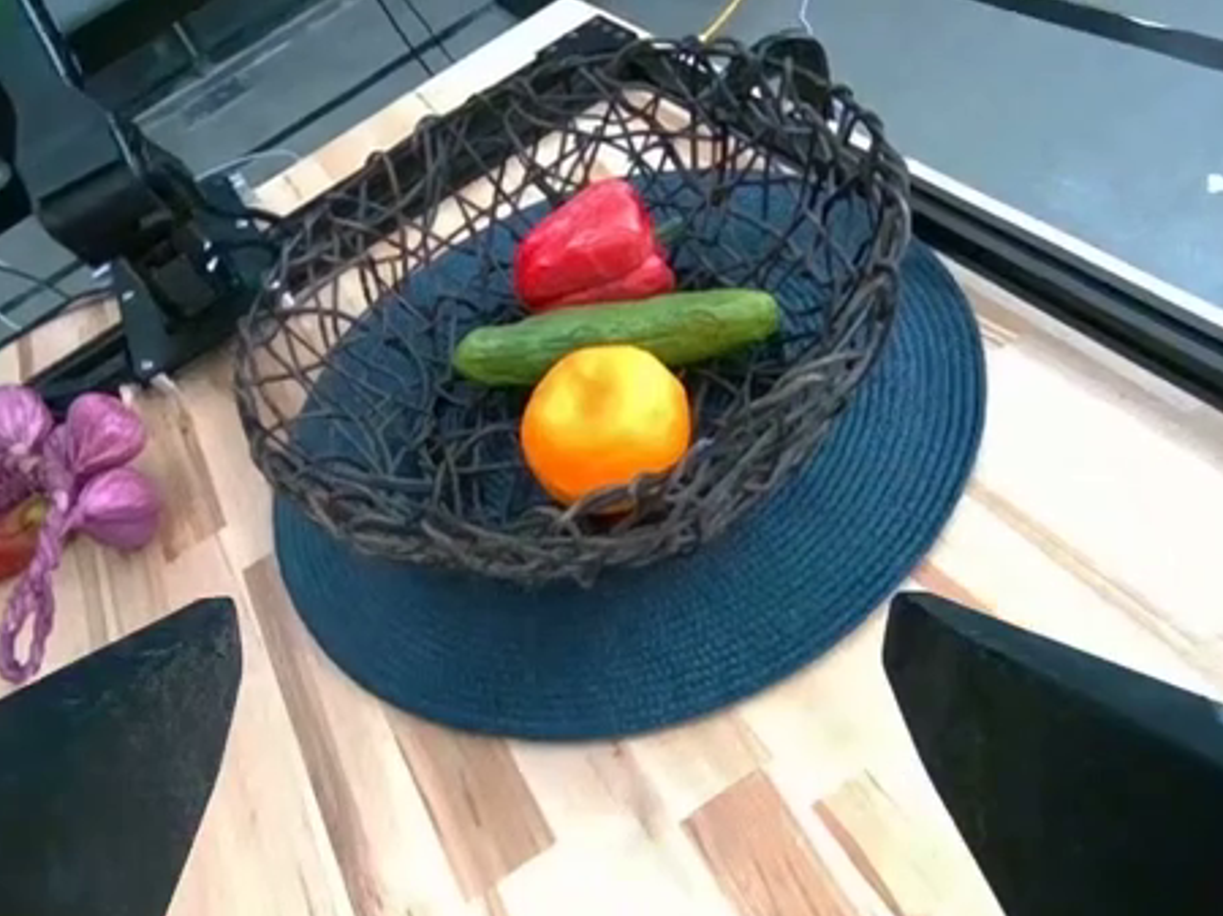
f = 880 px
Edge to edge, the red fruit seen at (591, 240) spans 0.072 metres.
The estimated distance from the red fruit seen at (591, 240) to the orange seen at (604, 422) is 0.124 metres.
Between the orange seen at (604, 422) and the green cucumber seen at (618, 332), the lens is nearest to the orange.
